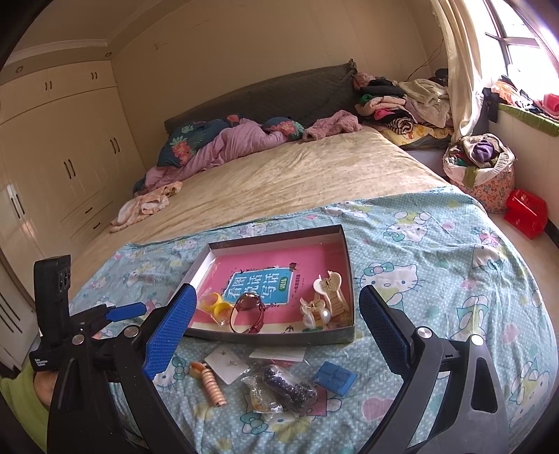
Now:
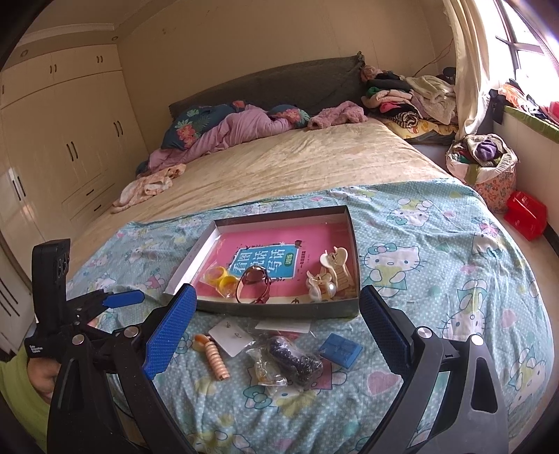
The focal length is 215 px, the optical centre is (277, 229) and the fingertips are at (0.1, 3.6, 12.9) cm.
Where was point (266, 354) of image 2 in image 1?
[260, 382]
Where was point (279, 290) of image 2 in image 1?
[273, 317]
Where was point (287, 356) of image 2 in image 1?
[281, 385]
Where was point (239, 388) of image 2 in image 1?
[236, 414]
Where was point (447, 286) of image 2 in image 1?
[446, 305]
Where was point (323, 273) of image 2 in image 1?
[316, 300]
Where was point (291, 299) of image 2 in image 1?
[285, 326]
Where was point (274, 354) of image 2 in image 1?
[268, 383]
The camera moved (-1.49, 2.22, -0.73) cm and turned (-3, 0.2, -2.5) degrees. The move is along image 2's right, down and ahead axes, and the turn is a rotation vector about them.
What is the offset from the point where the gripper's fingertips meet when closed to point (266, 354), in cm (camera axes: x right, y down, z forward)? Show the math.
Match in image 1: (260, 382)
Lens distortion: too large to triangulate
Estimated depth ~ 23.1 cm
Right of the camera ~ -1.4 cm
Down from the camera ~ 15.3 cm
Offset = (right, down, depth) - fingertips = (-1.4, 15.3, 23.1) - (0.1, 3.6, 12.9) = (-1.5, 11.7, 10.2) cm
Between the fingers? no
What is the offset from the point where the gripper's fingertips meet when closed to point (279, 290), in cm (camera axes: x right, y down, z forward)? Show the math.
Match in image 1: (273, 317)
Lens distortion: too large to triangulate
Estimated depth ~ 31.7 cm
Right of the camera ~ 0.3 cm
Down from the camera ~ 9.3 cm
Offset = (right, down, depth) - fingertips = (0.3, 9.3, 31.7) - (0.1, 3.6, 12.9) = (0.2, 5.7, 18.8) cm
Between the fingers? no
